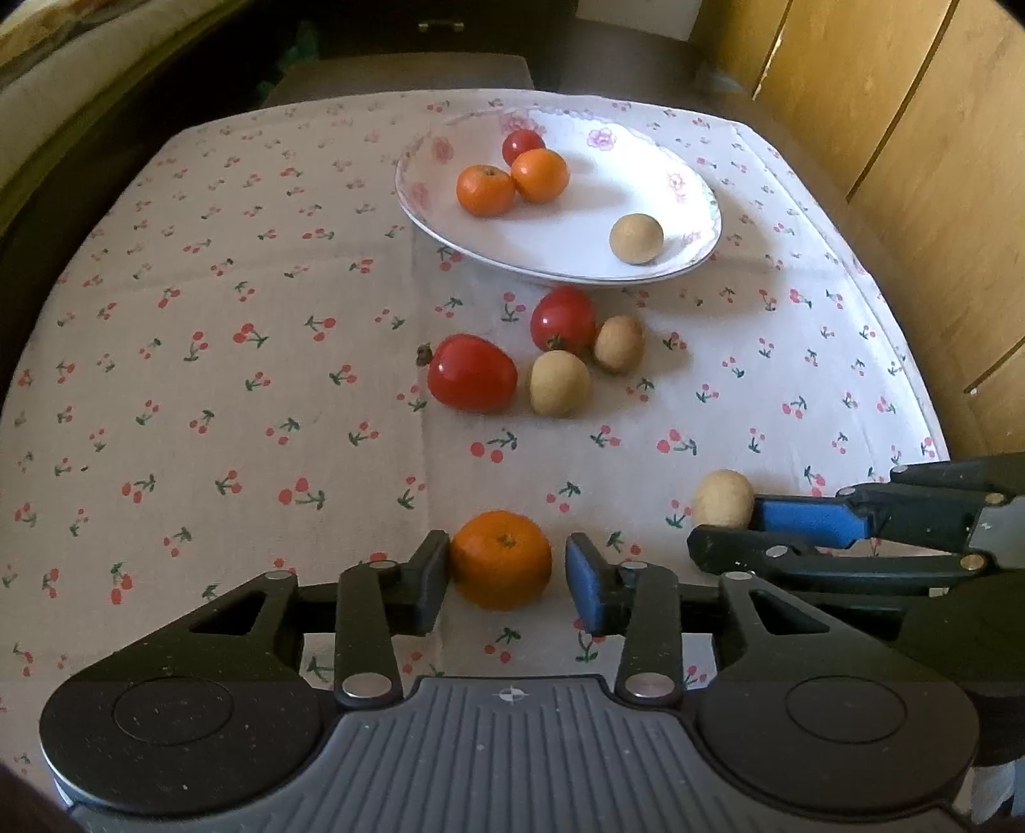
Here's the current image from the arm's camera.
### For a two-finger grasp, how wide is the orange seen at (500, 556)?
1.2 in.

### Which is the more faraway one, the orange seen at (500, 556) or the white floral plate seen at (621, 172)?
The white floral plate.

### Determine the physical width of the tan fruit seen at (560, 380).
1.0 in.

